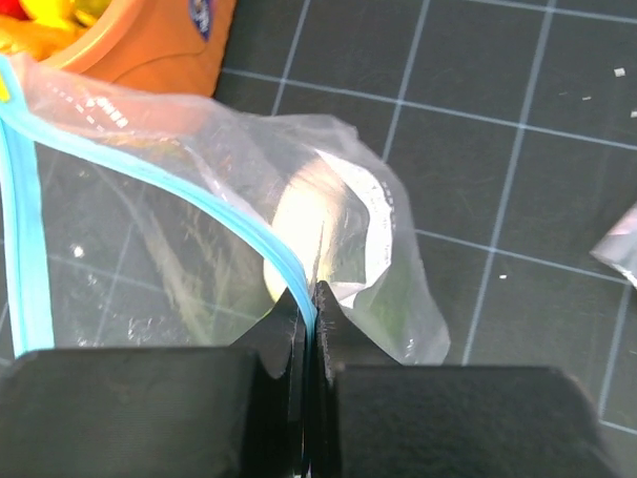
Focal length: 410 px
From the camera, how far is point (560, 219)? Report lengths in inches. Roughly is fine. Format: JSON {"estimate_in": 13}
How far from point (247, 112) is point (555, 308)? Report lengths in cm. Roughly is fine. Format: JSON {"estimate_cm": 31}
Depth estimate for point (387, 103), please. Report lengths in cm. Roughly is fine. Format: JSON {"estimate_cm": 36}
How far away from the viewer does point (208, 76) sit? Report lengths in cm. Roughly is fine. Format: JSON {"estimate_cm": 34}
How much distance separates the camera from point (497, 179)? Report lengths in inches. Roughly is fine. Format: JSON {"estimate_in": 13}
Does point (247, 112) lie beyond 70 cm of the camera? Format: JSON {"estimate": false}
